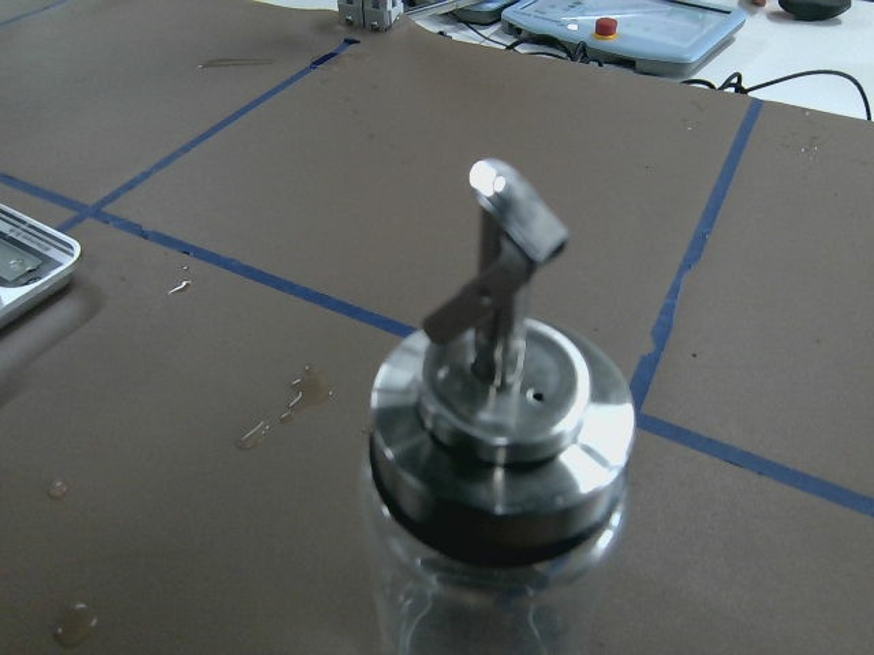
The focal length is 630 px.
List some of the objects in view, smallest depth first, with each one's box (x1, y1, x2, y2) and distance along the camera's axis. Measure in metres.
glass bottle: [361, 160, 634, 655], 0.128 m
red button: [595, 16, 617, 38], 0.842 m
light blue plastic case: [501, 0, 746, 76], 0.849 m

